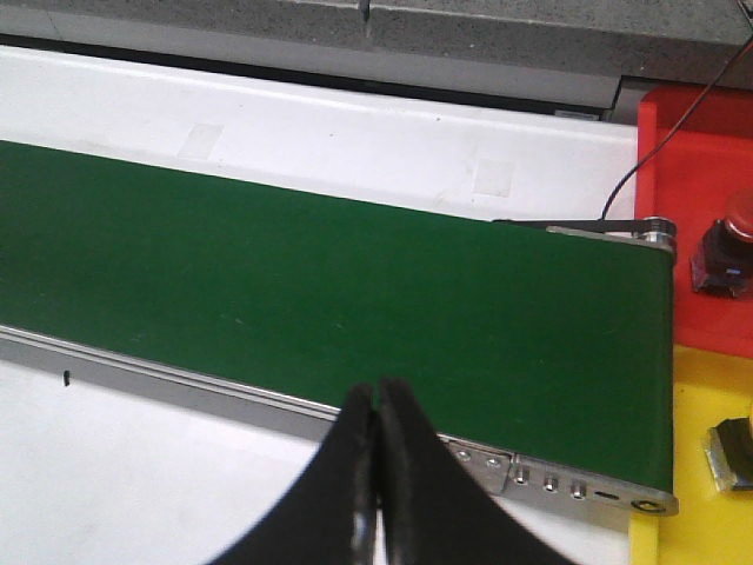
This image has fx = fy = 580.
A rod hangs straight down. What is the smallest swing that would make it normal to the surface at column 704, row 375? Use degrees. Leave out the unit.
70

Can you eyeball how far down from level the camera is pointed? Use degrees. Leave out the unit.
57

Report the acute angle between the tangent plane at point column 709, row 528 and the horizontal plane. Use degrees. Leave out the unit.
0

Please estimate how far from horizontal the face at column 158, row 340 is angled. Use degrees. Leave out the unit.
1

